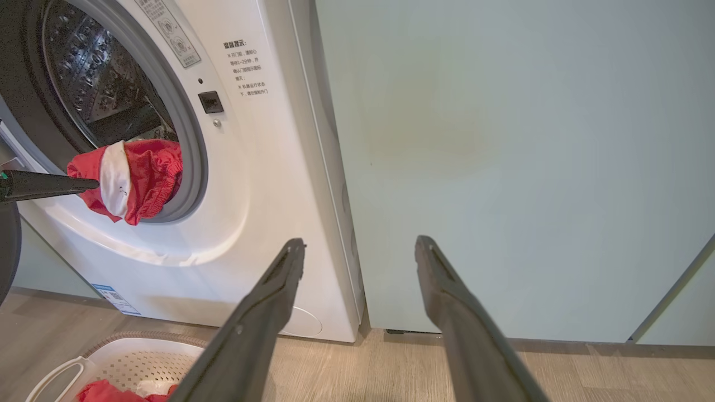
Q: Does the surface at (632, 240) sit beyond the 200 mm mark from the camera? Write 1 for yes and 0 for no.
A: 1
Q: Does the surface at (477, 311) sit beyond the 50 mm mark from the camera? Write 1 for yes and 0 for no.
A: 1
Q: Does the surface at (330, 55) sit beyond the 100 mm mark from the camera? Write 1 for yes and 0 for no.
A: 1
